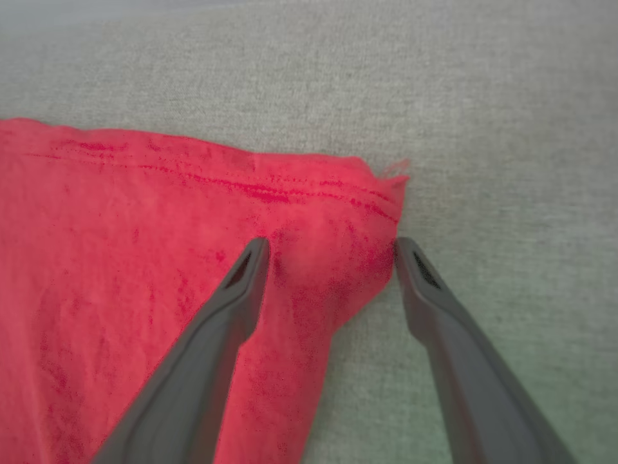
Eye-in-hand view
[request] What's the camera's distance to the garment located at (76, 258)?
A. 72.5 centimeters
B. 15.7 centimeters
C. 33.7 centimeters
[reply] B
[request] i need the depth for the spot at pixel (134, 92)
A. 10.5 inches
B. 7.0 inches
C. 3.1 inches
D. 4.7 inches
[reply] B
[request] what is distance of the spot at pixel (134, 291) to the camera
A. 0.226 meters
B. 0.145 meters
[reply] B
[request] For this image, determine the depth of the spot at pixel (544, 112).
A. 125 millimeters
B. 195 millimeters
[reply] A
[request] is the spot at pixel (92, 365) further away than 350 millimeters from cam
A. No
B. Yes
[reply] A
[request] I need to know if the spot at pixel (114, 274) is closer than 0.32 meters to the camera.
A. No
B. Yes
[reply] B
